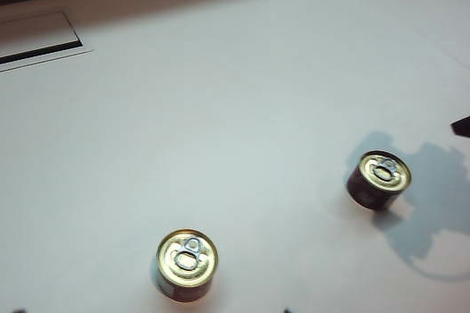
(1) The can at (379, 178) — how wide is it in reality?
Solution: 65 mm.
